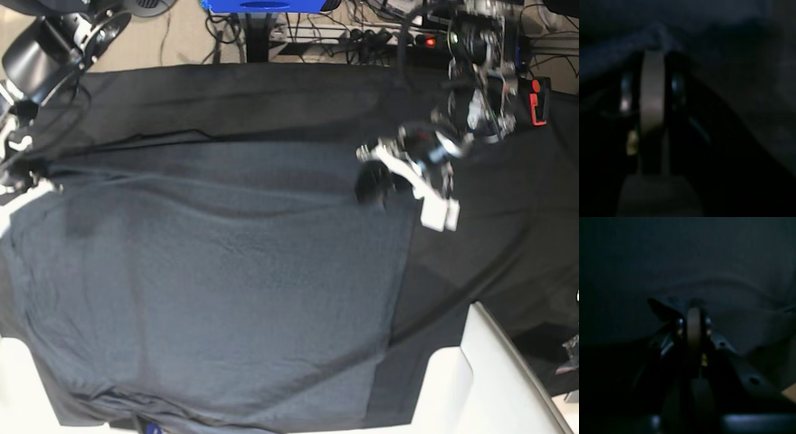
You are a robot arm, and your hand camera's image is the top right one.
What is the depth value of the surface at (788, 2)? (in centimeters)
I'd estimate 14.3 centimeters.
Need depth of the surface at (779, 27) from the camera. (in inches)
5.8 inches or so.
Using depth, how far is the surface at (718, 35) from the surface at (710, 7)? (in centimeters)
Roughly 1.5 centimeters in a straight line.
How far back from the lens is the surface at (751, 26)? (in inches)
That's 5.7 inches.
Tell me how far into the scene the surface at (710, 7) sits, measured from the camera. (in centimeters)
It's 13.8 centimeters away.
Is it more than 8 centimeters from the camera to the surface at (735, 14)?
yes
